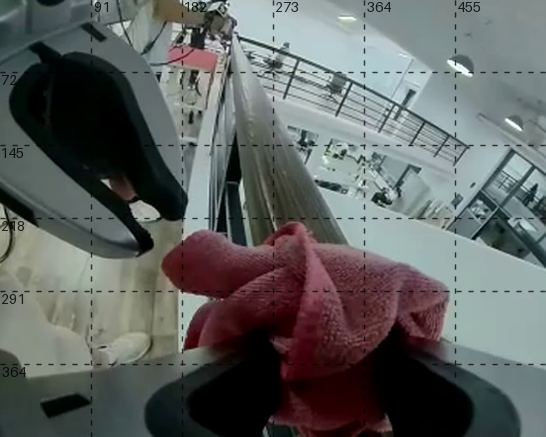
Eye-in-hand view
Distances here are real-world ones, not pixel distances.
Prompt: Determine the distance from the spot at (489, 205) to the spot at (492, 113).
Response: 3.03 m

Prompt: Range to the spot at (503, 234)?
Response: 4.91 m

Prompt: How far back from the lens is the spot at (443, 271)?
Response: 1.42 m

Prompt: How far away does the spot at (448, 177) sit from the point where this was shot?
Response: 6.49 m

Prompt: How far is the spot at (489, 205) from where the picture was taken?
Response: 5.41 m

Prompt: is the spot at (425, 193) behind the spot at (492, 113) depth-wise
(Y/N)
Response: Y

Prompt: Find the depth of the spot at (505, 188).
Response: 4.96 m

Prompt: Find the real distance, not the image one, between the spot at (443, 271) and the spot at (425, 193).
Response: 7.42 m

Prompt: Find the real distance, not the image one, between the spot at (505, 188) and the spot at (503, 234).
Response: 1.52 m

